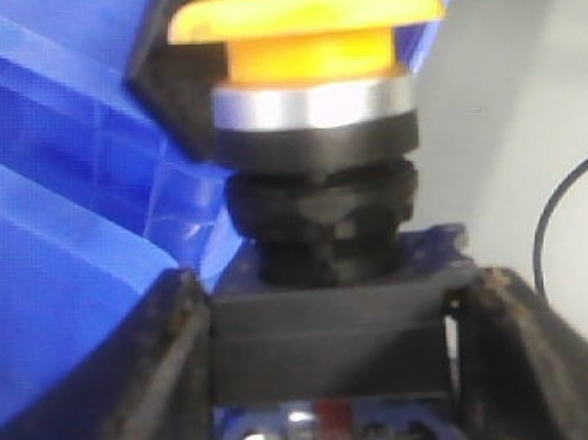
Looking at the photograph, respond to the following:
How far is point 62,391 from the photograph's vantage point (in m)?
0.090

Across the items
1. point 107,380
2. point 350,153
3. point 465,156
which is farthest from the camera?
point 465,156

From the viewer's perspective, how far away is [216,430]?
0.392 ft

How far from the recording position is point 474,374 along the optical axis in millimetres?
113

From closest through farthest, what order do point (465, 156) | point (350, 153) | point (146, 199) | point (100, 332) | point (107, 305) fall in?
point (350, 153)
point (107, 305)
point (100, 332)
point (146, 199)
point (465, 156)

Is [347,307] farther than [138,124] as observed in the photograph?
No

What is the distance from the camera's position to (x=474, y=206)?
127.6 cm

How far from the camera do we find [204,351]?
0.370 feet

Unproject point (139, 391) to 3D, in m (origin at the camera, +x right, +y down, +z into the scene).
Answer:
(-0.015, 0.017, 0.088)

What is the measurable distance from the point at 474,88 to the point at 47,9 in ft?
3.241

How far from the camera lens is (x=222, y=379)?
117 mm

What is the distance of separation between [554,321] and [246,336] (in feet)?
0.132

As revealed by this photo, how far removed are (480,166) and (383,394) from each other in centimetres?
122.9

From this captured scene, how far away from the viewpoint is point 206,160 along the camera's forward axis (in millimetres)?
145

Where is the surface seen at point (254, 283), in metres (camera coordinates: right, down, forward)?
(-0.005, 0.009, 0.119)

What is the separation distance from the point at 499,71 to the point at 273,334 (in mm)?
1353

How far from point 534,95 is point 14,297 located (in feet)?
3.917

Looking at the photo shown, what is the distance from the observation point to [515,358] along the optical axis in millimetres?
98

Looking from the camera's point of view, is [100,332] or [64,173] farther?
[64,173]

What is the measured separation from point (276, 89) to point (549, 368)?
0.048 m

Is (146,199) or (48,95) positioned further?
(146,199)

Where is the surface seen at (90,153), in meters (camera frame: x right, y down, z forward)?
(-0.081, -0.027, 0.340)

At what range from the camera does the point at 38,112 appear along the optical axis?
1.069 ft
